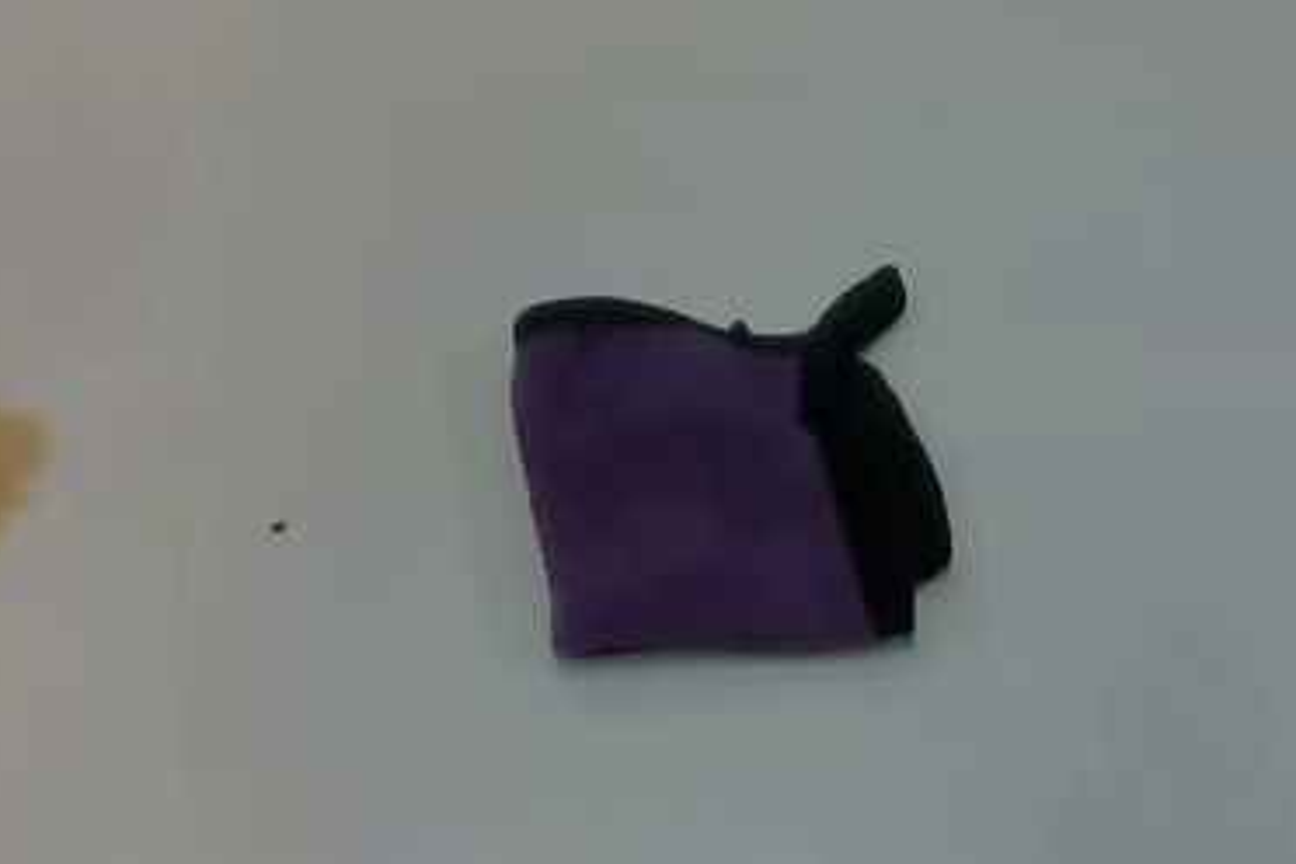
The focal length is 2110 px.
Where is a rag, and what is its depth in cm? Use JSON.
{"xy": [705, 496], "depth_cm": 56.8}
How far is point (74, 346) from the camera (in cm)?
61.5
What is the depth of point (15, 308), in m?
0.62
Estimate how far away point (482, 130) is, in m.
0.66
